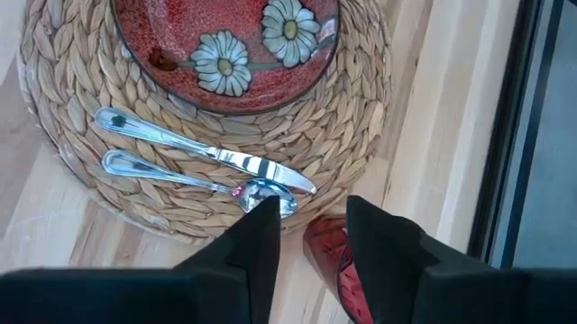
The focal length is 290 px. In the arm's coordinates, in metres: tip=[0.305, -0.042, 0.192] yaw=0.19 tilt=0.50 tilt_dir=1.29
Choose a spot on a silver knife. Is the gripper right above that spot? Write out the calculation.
Silver knife: pixel (114, 120)
Going straight down, the gripper lands at: (251, 195)
Offset right in the picture ~ -0.126 m
Offset up in the picture ~ 0.067 m
Picture right, in the arm's axes = (cos(yaw), sin(yaw)) = (cos(0.19), sin(0.19)) = (0.982, 0.189)
Picture up, in the arm's axes = (-sin(yaw), cos(yaw)) = (-0.189, 0.982)
Move = offset right * picture right + offset up * picture up = -0.126 * (0.982, 0.189) + 0.067 * (-0.189, 0.982) = (-0.136, 0.042) m
Goal = tip + move = (0.305, -0.042) + (-0.136, 0.042) = (0.169, 0.000) m
Distance to move = sqrt((-0.136)**2 + 0.042**2) = 0.142 m
Lined up (within 0.02 m)? 0.142 >= 0.02, so no
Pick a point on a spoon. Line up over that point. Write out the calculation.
Spoon: pixel (124, 165)
Going straight down, the gripper lands at: (251, 195)
Offset right in the picture ~ -0.116 m
Offset up in the picture ~ 0.027 m
Picture right, in the arm's axes = (cos(yaw), sin(yaw)) = (cos(0.19), sin(0.19)) = (0.982, 0.189)
Picture up, in the arm's axes = (-sin(yaw), cos(yaw)) = (-0.189, 0.982)
Move = offset right * picture right + offset up * picture up = -0.116 * (0.982, 0.189) + 0.027 * (-0.189, 0.982) = (-0.119, 0.005) m
Goal = tip + move = (0.305, -0.042) + (-0.119, 0.005) = (0.186, -0.037) m
Distance to move = sqrt((-0.119)**2 + 0.005**2) = 0.119 m
Lined up before moving (within 0.02 m)? 0.119 >= 0.02, so no
